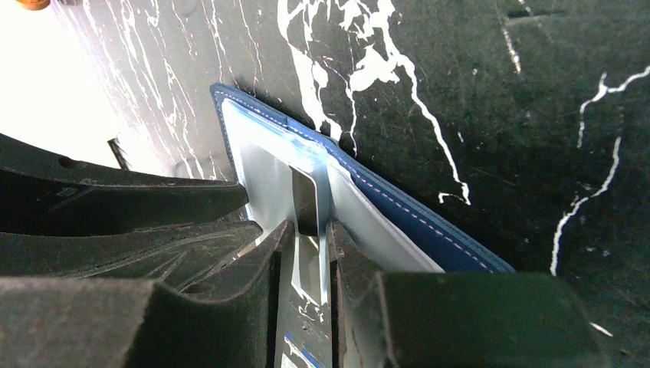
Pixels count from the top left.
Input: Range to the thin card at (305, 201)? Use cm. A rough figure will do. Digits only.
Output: 14
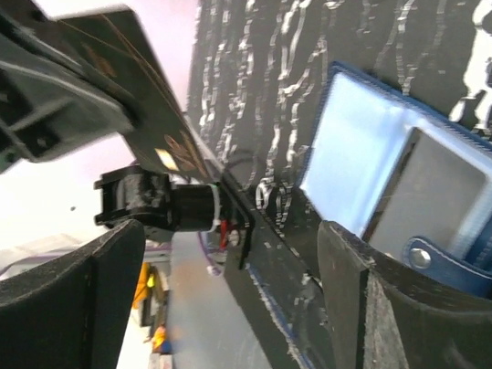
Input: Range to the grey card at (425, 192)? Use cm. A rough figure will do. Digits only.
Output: 20
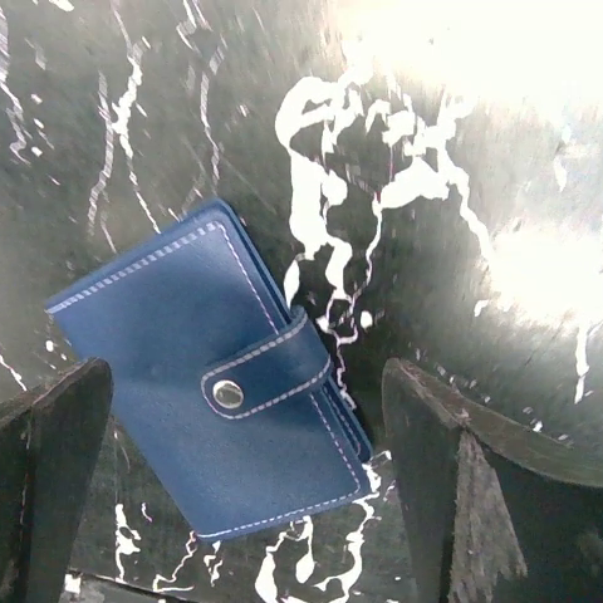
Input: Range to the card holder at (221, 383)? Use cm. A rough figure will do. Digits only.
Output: 17
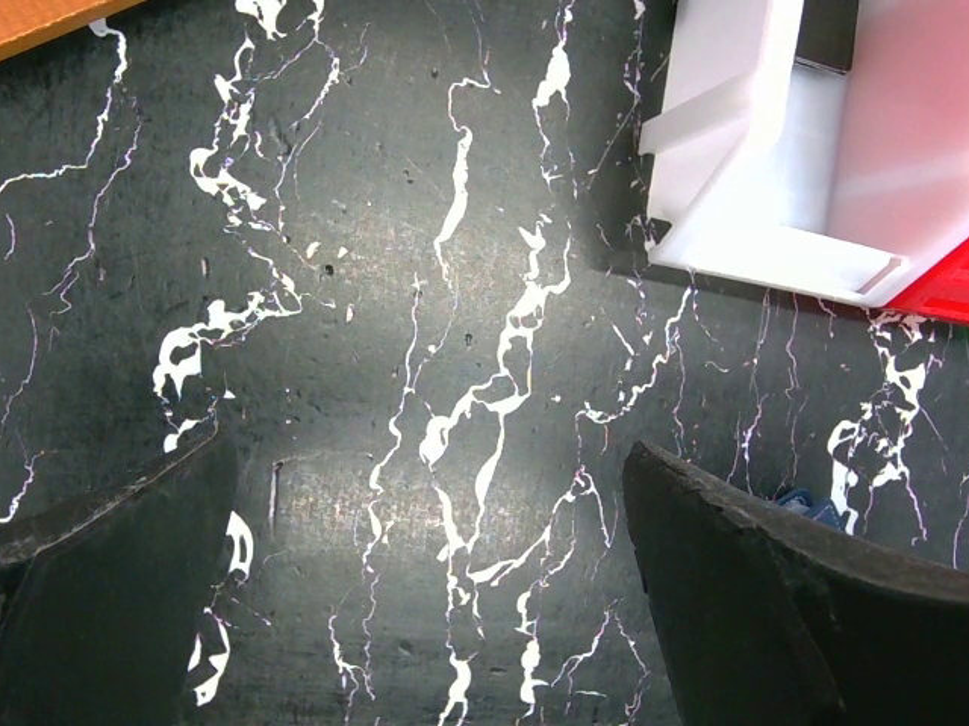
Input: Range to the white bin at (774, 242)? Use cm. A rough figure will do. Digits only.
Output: 26
